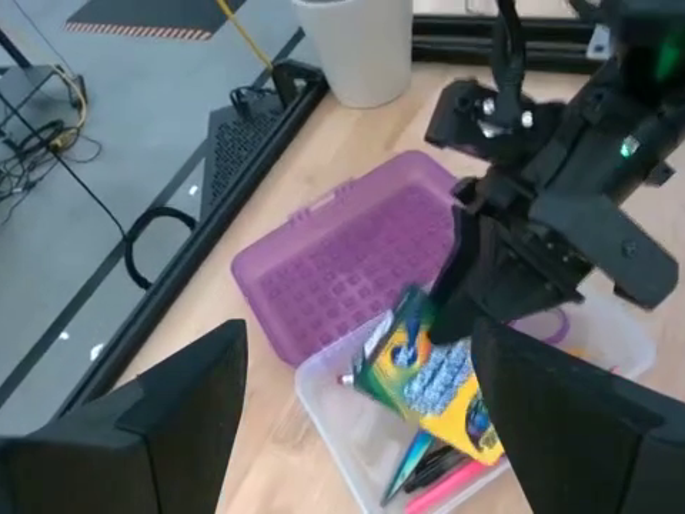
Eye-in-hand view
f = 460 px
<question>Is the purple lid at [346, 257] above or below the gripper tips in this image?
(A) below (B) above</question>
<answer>B</answer>
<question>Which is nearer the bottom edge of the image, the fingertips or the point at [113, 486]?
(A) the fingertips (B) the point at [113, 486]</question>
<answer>B</answer>
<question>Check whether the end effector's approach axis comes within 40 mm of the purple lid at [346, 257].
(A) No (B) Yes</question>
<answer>A</answer>
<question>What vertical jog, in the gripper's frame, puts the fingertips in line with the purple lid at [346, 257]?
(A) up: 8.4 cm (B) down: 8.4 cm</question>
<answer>B</answer>
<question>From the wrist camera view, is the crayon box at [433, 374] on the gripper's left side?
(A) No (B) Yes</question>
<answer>A</answer>
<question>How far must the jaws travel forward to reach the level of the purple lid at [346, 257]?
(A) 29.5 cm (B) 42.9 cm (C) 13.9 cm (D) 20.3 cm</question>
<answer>A</answer>
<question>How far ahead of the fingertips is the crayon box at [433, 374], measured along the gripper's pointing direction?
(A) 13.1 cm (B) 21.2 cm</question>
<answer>A</answer>
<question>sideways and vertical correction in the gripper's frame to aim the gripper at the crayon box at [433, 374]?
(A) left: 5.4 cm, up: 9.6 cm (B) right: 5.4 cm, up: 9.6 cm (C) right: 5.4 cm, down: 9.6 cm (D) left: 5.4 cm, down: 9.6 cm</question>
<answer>C</answer>
